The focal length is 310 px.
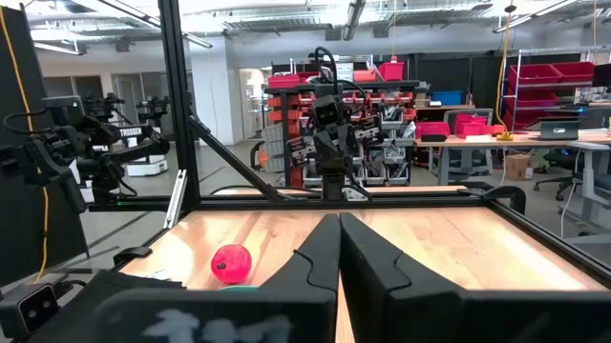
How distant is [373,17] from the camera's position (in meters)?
4.701

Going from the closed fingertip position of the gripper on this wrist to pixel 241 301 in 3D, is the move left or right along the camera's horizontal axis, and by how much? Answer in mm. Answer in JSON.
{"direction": "left", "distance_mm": 18}

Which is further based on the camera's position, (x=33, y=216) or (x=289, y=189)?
(x=33, y=216)

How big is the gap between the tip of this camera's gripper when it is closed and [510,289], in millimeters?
428

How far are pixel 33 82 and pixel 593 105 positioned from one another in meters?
5.225

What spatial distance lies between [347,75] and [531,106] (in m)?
2.569

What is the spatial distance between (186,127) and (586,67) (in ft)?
14.944

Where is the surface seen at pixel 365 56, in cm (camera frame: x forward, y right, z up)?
(450.1, 84.7, 169.9)

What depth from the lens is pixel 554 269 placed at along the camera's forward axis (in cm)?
45.6

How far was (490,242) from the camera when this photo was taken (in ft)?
1.808

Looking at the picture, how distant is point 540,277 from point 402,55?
4698 mm

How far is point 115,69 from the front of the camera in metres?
4.875

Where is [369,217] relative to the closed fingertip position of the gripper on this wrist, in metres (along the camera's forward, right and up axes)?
(0.583, 0.130, -0.081)

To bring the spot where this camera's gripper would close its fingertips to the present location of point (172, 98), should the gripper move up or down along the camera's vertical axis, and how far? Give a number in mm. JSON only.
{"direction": "up", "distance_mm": 192}

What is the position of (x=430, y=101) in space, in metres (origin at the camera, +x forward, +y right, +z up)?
(3.644, 1.452, 0.847)

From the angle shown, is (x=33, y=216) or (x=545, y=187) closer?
(x=33, y=216)

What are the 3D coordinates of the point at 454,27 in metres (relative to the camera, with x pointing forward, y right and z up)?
(4.625, 2.226, 2.202)

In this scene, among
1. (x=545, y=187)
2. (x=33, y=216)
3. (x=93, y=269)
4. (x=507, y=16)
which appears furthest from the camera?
(x=507, y=16)

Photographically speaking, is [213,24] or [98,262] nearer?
[98,262]

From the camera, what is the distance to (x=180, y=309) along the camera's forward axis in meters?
0.034

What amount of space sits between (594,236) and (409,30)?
12.266 ft

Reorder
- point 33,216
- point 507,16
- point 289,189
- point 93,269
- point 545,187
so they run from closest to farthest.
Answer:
point 289,189 → point 33,216 → point 93,269 → point 545,187 → point 507,16

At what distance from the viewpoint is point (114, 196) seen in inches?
31.96

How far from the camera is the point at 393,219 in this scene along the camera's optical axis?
2.212 ft

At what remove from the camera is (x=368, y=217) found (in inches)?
27.29

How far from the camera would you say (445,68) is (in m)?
4.170

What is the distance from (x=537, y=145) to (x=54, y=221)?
3.373 metres
